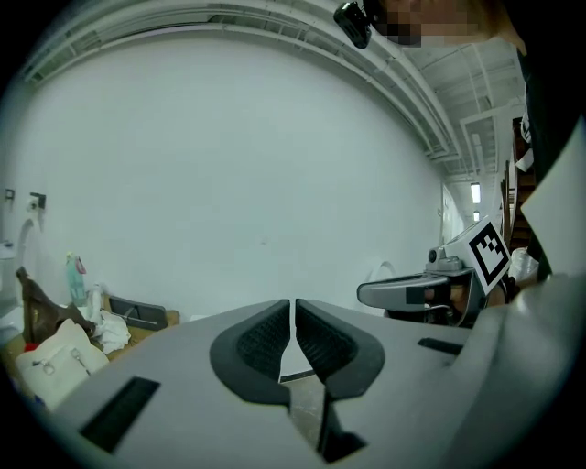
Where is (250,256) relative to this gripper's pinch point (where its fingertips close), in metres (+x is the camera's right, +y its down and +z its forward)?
(-0.211, 0.060, 0.533)

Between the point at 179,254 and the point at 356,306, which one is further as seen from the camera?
the point at 356,306

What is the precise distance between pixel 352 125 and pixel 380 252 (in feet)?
3.31

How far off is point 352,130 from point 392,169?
0.52 m

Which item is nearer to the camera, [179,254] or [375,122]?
[179,254]

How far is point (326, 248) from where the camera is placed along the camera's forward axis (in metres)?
0.79

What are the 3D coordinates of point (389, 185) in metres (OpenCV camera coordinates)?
(0.823, -0.408, 1.002)

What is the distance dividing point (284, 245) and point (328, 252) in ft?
0.91

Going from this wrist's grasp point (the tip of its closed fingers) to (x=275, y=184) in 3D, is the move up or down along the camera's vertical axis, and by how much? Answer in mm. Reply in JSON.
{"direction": "up", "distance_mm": 298}

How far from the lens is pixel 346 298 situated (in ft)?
2.90

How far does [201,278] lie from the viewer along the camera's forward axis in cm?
56.7

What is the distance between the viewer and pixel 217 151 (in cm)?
55.3

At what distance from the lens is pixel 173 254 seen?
51.7cm

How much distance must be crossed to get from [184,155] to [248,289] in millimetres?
719

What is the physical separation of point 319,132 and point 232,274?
94.7cm

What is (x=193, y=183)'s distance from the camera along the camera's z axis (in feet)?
1.74

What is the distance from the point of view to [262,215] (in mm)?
654

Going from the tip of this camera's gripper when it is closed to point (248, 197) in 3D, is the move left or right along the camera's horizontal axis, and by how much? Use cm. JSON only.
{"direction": "left", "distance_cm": 21.6}

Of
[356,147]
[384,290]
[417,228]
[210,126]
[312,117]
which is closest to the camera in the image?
[384,290]

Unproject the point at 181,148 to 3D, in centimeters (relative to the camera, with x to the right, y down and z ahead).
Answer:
(-52.4, -40.1, 48.9)

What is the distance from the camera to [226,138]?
56.2 centimetres

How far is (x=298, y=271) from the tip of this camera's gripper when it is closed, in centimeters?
64.6

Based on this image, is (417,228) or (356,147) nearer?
(356,147)

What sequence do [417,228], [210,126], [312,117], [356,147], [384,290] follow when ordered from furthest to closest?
[417,228]
[356,147]
[312,117]
[210,126]
[384,290]

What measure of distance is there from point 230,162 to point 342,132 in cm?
77.2

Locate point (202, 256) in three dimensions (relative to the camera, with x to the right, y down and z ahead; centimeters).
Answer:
(-41.2, 10.4, 56.7)

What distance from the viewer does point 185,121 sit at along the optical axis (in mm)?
472
